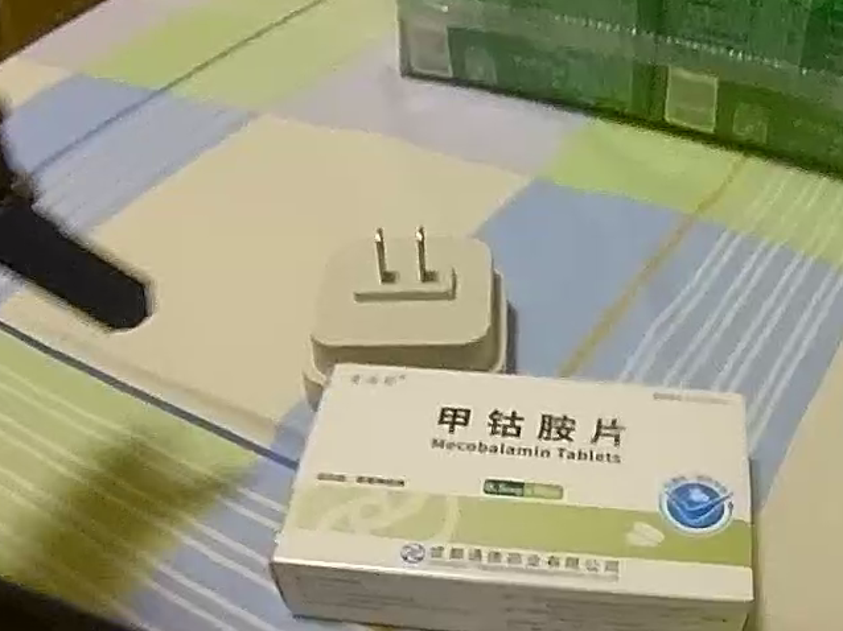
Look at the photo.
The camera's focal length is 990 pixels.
Operator: From the camera's view, the space between the green shrink-wrapped pack and the white plug adapter lies on which side of the white plug adapter, right or left?
Robot: right
Operator: Suppose the robot spins its wrist half a turn around the camera's viewing axis. Would the green shrink-wrapped pack then appear left or right of the white plug adapter?
Robot: left
Operator: Which has less clearance from the photo's bottom edge, the white plug adapter or the green shrink-wrapped pack?
Robot: the white plug adapter
